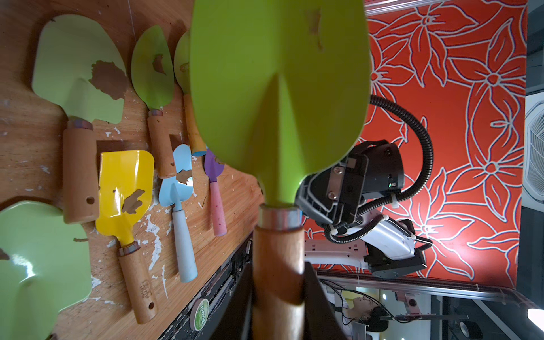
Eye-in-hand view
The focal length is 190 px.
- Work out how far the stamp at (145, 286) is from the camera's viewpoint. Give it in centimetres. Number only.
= 22.3
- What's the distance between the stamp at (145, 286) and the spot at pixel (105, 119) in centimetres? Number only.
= 18.4
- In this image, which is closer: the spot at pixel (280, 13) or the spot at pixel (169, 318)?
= spot at pixel (280, 13)
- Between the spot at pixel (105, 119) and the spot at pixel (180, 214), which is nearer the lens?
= spot at pixel (105, 119)
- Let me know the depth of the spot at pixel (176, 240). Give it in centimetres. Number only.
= 29.5
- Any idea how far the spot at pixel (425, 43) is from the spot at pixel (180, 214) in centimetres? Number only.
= 93.8
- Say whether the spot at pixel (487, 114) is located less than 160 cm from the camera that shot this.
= yes
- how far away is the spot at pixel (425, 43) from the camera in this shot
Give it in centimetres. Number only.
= 69.4
